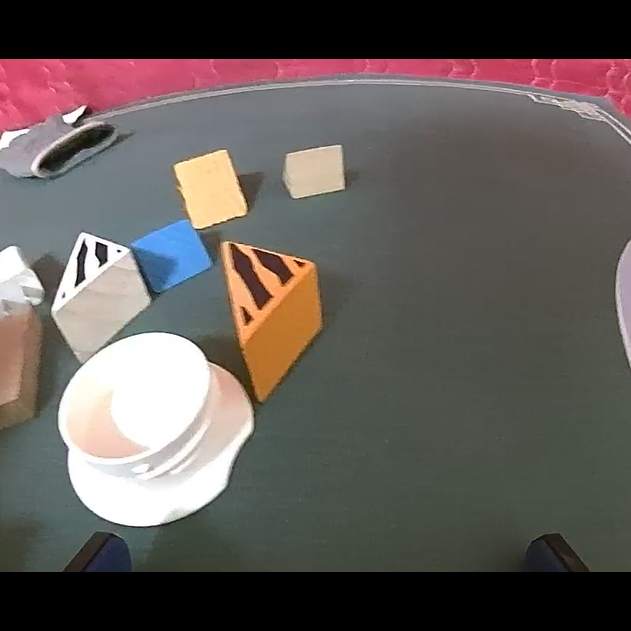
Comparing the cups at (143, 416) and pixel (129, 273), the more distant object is pixel (129, 273).
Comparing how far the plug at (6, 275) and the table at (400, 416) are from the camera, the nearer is the table.
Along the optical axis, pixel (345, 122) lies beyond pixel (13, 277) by 157 mm.
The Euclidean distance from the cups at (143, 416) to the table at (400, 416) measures 79 mm.
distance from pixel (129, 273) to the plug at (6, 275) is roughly 79 mm
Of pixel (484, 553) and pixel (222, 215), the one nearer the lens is pixel (484, 553).
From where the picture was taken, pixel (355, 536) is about 113 mm away.
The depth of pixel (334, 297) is 187 mm.
